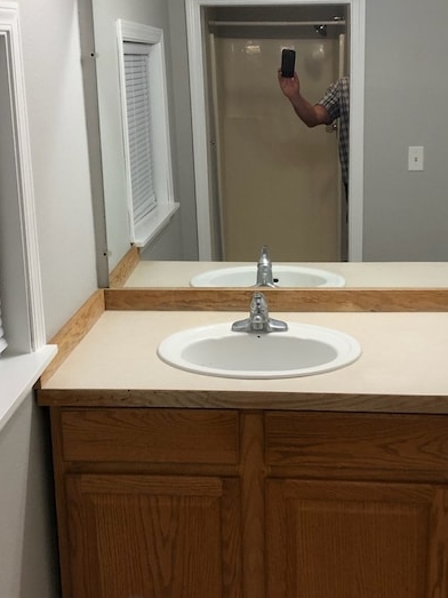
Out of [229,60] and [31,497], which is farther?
[229,60]

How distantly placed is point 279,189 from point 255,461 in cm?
81

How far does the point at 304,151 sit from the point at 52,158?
70 centimetres

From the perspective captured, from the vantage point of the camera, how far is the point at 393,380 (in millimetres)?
1858

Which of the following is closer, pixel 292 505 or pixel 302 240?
pixel 292 505

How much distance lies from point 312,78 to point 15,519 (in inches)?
52.0

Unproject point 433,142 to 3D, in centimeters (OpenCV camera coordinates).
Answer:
(56, -42, 226)

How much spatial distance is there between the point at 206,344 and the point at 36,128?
0.69 metres

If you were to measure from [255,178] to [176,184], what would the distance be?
8.7 inches

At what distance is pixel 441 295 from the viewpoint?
7.68 feet

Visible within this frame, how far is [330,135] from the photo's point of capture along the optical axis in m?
2.29

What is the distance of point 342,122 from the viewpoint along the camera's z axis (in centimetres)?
227

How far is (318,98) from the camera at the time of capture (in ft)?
7.41

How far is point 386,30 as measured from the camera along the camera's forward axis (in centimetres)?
221

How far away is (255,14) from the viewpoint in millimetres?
2221

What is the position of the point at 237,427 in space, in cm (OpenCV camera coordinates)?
(3, 28, 187)

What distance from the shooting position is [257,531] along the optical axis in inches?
76.2

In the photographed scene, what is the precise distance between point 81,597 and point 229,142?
47.8 inches

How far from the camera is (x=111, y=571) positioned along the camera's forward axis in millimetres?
1989

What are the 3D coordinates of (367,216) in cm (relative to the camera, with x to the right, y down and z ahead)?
(39, -23, 234)

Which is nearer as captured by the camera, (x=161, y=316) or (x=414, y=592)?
(x=414, y=592)
